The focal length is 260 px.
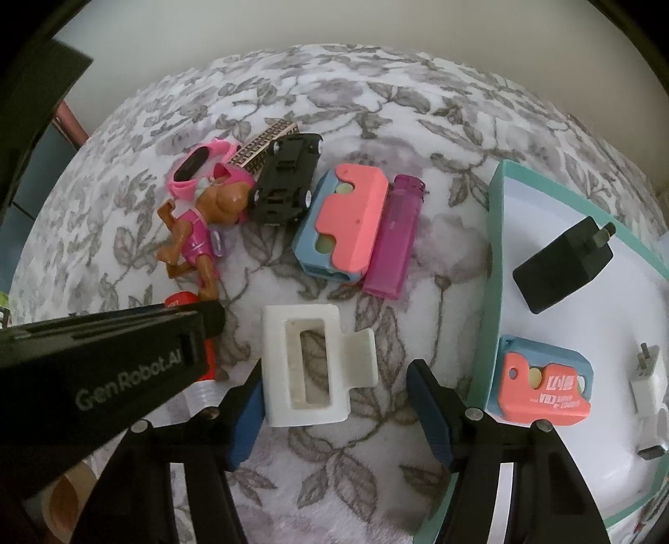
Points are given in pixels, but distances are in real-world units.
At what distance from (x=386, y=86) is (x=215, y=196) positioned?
199 millimetres

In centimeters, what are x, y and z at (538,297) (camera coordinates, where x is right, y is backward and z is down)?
(11.0, -11.1, 0.2)

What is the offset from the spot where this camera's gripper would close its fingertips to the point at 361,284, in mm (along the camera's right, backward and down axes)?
(11, -8, -42)

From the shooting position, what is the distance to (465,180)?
15.5 cm

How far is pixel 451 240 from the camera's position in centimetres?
14.1

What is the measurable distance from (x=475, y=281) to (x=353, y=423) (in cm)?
10.1

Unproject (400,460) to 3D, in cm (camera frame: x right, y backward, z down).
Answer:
(3.1, -10.7, 8.3)

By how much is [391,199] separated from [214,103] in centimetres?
27.8

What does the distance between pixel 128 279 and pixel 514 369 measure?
0.850 ft

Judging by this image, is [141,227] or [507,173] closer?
[507,173]

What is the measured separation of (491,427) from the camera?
0.206 feet

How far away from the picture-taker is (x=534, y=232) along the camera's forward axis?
0.443ft

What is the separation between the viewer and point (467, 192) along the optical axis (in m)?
0.151

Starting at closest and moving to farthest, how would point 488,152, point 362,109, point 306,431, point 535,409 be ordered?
point 535,409 → point 306,431 → point 488,152 → point 362,109

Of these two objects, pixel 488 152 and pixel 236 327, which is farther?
pixel 488 152

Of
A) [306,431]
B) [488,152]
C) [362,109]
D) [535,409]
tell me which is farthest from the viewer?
[362,109]

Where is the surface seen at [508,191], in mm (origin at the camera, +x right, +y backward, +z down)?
(119, -142, -73)

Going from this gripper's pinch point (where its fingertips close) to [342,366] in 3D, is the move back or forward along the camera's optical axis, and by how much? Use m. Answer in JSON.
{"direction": "back", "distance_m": 0.024}

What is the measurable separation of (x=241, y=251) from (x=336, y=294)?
2.61 inches

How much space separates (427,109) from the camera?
0.182 m

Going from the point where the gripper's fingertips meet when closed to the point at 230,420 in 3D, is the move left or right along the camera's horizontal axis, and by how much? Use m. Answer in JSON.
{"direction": "left", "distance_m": 0.036}

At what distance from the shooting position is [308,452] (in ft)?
0.368

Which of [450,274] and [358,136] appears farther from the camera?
[358,136]

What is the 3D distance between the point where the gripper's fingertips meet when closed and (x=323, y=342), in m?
0.015

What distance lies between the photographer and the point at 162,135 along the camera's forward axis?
22.2cm

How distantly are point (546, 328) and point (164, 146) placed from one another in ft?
1.252

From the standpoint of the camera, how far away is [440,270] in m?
0.136
